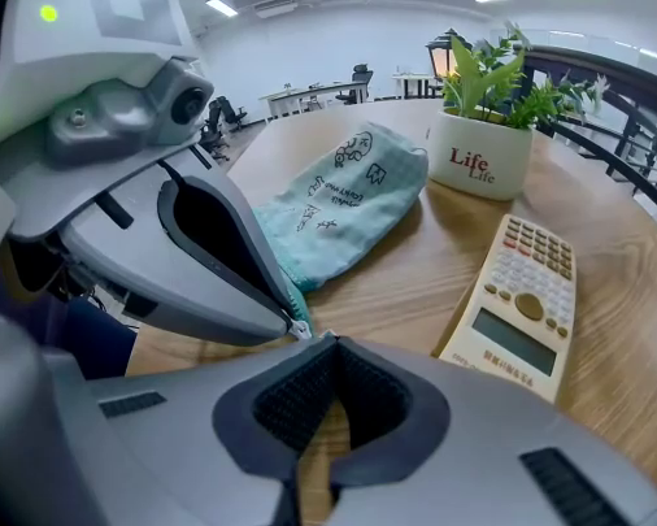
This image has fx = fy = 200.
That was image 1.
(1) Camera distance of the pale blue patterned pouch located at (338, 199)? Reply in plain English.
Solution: From the lens, the pale blue patterned pouch located at (338, 199) is about 0.173 m away.
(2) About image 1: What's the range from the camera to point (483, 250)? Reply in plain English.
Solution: The z-distance from the camera to point (483, 250) is 0.131 m.
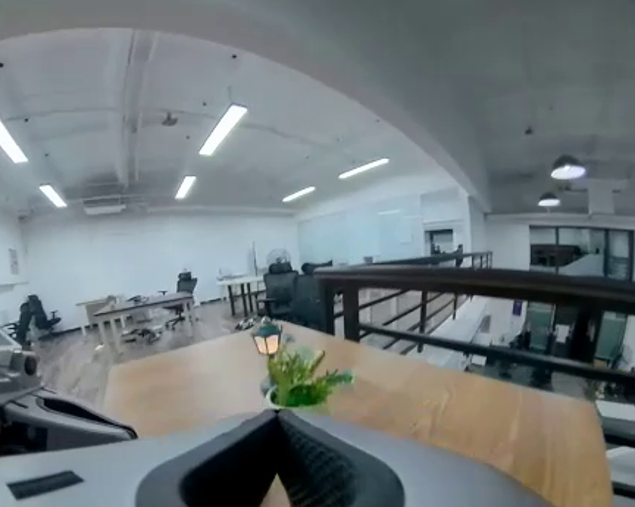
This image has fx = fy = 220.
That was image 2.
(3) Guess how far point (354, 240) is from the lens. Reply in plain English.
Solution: From the viewpoint of this photo, point (354, 240) is 5.054 m away.
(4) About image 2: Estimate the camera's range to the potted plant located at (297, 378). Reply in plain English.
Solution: The z-distance from the camera to the potted plant located at (297, 378) is 0.333 m.
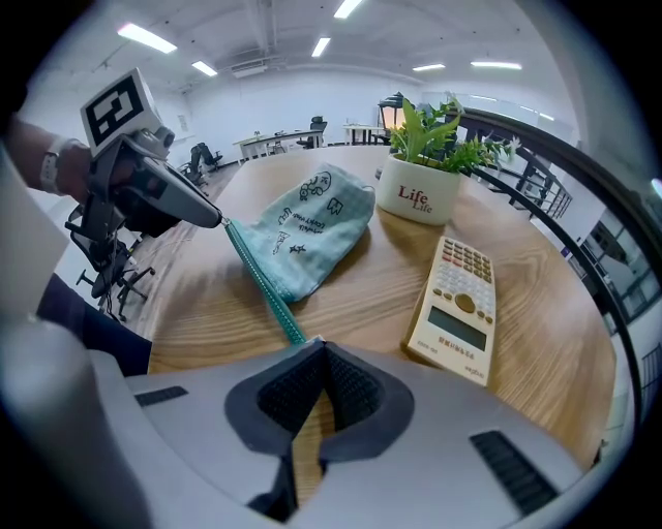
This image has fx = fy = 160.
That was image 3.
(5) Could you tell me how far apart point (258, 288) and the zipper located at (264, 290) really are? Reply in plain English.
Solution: Between point (258, 288) and the zipper located at (264, 290), the distance is 0.023 m.
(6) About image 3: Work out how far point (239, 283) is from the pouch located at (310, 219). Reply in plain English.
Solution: The estimated distance from the pouch located at (310, 219) to point (239, 283) is 0.102 m.
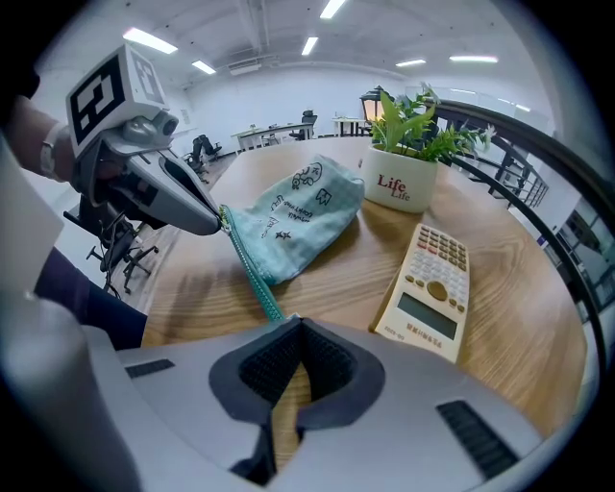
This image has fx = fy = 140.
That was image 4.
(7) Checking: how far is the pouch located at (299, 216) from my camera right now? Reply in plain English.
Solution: The pouch located at (299, 216) has a depth from the camera of 0.169 m.
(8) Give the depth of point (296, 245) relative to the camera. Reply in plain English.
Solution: Point (296, 245) lies at roughly 0.142 m from the camera.
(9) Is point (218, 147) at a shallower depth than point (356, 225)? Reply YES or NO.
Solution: NO
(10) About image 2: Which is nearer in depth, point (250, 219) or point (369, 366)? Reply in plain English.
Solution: From the camera's viewpoint, the closer of point (250, 219) and point (369, 366) is point (369, 366).
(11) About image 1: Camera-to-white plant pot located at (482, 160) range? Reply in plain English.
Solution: The distance from the camera to the white plant pot located at (482, 160) is 0.144 m.
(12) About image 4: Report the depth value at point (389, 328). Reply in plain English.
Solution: From the lens, point (389, 328) is about 0.085 m away.
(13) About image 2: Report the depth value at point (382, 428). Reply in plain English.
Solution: Point (382, 428) is at a depth of 0.328 m.
